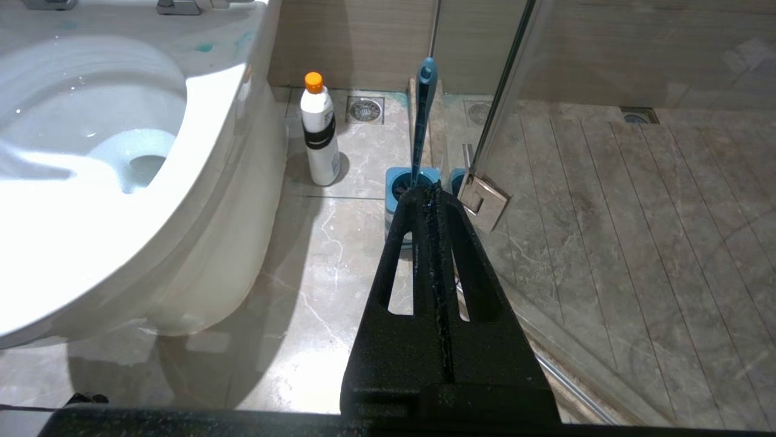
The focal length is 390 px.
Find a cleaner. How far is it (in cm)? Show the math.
Position in the image: (321, 136)
Edges: (303, 131), (335, 126)
Size in pixels = sqrt((335 - 303)^2 + (131 - 126)^2) = 32 px
Actual size ≈ 5.8 cm
Distance from the camera = focal length * actual size / size in pixels = 390 * 5.8 / 32 = 70.7 cm
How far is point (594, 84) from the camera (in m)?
0.32
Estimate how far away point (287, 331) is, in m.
0.67
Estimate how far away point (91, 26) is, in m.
0.54
